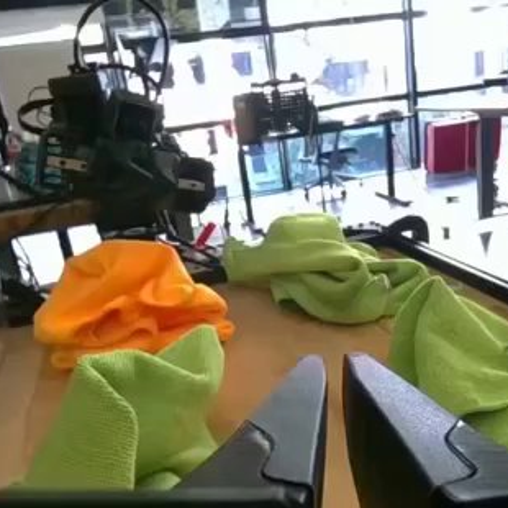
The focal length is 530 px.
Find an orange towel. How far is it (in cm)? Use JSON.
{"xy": [127, 302], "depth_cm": 53.8}
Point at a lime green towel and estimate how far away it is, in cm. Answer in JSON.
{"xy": [130, 439], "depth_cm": 24.5}
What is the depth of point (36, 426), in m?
0.456
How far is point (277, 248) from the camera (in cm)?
64.6
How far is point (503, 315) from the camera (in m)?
0.541
